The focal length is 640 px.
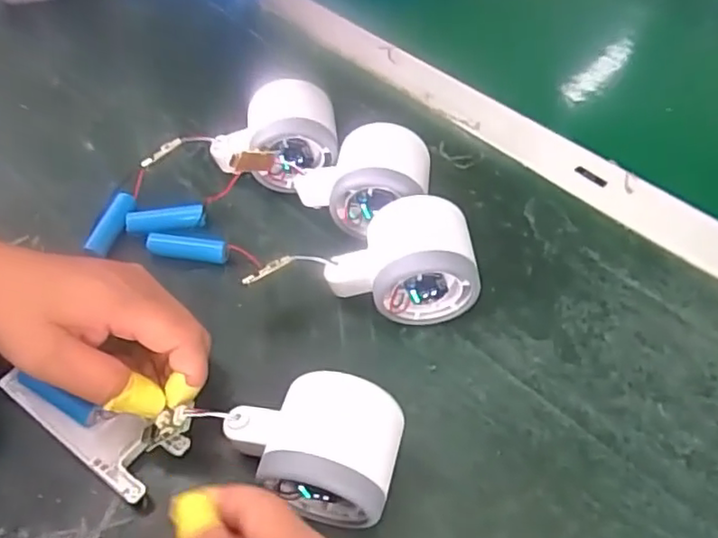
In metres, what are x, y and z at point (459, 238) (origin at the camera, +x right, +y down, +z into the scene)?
(0.057, -0.017, 0.363)

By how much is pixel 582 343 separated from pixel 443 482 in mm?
118

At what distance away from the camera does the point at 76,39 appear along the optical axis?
0.538 metres

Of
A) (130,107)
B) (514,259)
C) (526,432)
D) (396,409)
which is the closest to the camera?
(396,409)

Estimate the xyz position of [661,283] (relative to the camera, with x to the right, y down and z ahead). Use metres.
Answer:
(0.185, 0.009, 0.392)

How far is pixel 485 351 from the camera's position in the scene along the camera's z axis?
367 millimetres

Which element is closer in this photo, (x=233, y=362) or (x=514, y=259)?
(x=233, y=362)

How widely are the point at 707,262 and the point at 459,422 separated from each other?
7.72 inches

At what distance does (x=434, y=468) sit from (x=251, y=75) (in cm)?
33.8

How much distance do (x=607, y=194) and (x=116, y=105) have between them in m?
0.365

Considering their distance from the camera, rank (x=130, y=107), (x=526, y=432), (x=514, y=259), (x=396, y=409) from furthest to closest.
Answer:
(x=130, y=107)
(x=514, y=259)
(x=526, y=432)
(x=396, y=409)

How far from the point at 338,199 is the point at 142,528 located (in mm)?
206

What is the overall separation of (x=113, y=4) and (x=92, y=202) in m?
0.261

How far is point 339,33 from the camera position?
1.745ft

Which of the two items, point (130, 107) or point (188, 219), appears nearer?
point (188, 219)

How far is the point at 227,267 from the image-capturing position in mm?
399

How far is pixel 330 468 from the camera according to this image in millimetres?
269

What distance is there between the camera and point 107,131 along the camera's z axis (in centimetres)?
47.0

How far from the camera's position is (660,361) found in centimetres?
36.1

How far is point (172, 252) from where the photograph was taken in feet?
1.305

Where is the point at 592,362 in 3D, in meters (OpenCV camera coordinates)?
(0.132, 0.053, 0.362)

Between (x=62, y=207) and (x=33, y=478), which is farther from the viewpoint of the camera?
(x=62, y=207)

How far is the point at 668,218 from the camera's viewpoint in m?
0.419
